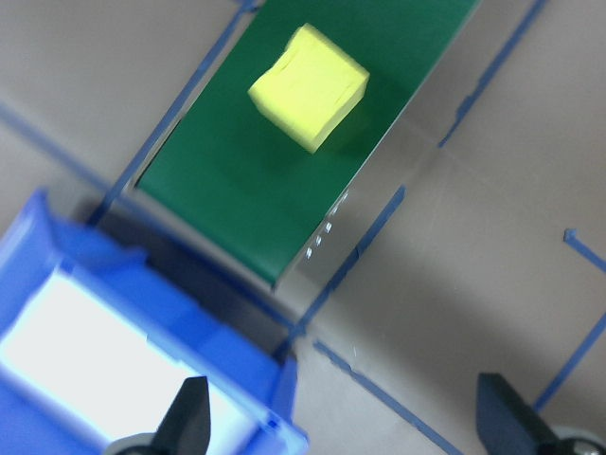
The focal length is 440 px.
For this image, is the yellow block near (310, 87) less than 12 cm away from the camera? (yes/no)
no

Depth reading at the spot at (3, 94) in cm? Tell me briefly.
44.9 cm, roughly.

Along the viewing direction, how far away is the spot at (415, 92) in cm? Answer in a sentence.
I'd estimate 35.8 cm.

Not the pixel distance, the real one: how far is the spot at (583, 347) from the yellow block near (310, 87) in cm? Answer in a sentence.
The distance is about 36.9 cm.

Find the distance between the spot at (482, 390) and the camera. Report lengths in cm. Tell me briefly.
13.5 cm or so.

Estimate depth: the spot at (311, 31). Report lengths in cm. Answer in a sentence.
I'd estimate 35.9 cm.

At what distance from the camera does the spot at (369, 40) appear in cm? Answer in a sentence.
I'd estimate 35.8 cm.

